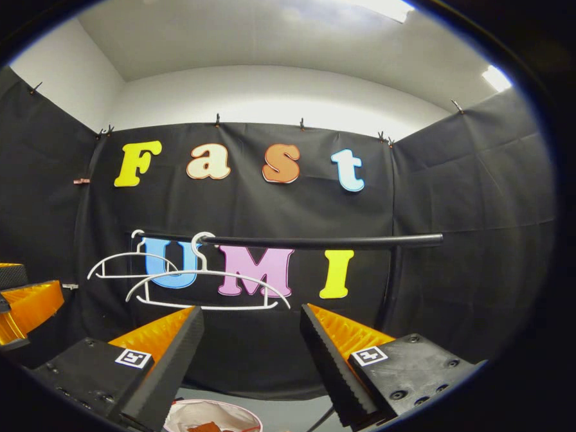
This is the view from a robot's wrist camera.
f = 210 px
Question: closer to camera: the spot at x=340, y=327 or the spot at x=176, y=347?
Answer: spot at x=176, y=347

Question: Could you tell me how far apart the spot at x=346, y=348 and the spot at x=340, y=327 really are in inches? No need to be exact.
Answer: 1

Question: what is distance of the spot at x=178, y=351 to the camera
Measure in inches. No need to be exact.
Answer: 3

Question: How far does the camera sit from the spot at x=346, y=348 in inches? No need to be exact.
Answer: 3

